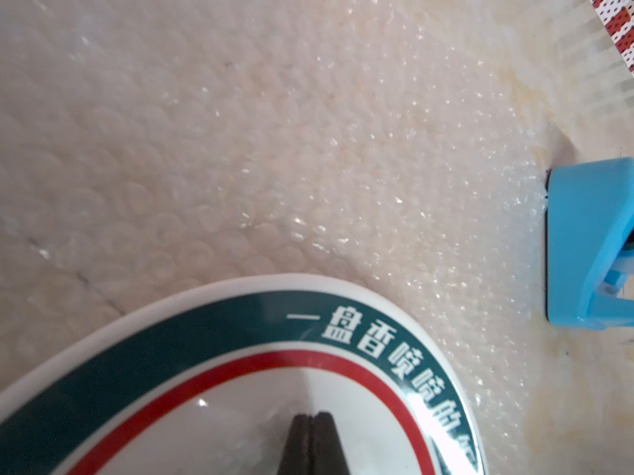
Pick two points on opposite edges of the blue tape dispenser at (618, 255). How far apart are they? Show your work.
Actual size ≈ 9.4 cm
Edge pixels: (618, 158), (619, 326)
Apparent size = sqrt((619 - 618)^2 + (326 - 158)^2) = 168 px
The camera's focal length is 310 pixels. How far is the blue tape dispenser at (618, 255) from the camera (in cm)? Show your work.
Distance from the camera = focal length * actual size / apparent size = 310 * 9.4 / 168 = 17.3 cm
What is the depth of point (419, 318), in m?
0.130
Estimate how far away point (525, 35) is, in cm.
19.4
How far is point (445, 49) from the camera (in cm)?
14.9
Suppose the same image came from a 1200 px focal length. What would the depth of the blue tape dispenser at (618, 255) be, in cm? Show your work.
Distance from the camera = focal length * actual size / apparent size = 1200 * 9.4 / 168 = 67.1 cm
